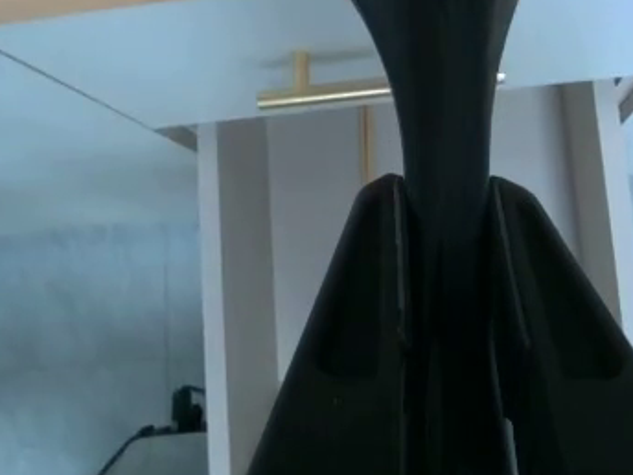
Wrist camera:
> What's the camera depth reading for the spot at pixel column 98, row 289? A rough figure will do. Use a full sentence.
From where the picture was taken, the spot at pixel column 98, row 289 is about 115 centimetres away.
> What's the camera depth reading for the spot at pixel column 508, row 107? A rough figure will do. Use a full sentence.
From where the picture was taken, the spot at pixel column 508, row 107 is about 62 centimetres away.
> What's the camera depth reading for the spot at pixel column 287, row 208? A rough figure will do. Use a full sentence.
From where the picture was taken, the spot at pixel column 287, row 208 is about 65 centimetres away.
